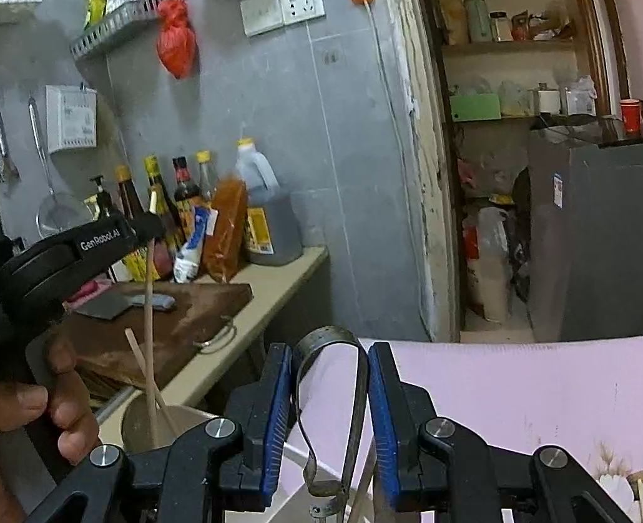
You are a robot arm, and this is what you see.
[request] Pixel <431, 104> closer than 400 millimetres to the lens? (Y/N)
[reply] N
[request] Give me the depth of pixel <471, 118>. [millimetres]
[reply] 1591 millimetres
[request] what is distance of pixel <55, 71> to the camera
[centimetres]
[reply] 67.3 centimetres
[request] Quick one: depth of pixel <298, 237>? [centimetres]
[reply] 77.1 centimetres
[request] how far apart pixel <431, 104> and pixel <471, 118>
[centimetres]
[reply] 114.4 centimetres
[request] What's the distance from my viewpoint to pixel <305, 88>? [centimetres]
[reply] 67.9 centimetres
